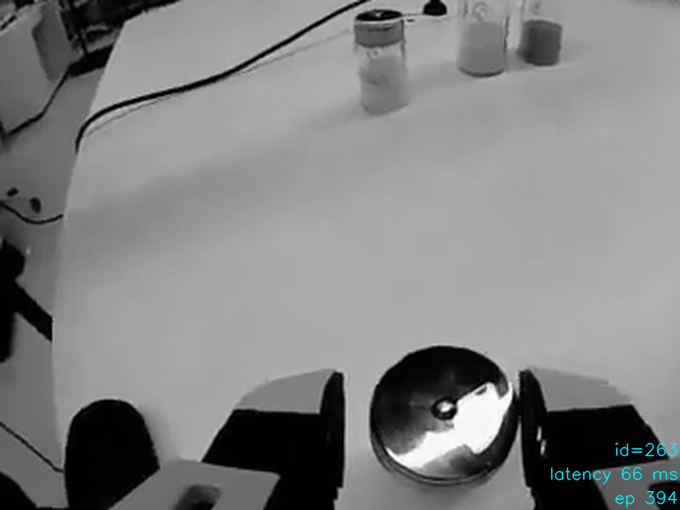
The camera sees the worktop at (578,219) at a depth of 24.9 cm.
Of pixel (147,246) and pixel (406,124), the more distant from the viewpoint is pixel (406,124).
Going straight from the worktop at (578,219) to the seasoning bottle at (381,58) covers 21.3 cm.
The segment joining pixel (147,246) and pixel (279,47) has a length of 31.6 cm.
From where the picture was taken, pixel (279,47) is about 46.9 cm away.
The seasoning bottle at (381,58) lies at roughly 32.3 cm from the camera.
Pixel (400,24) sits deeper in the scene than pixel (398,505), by 14.1 cm.
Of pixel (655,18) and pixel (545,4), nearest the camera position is pixel (545,4).
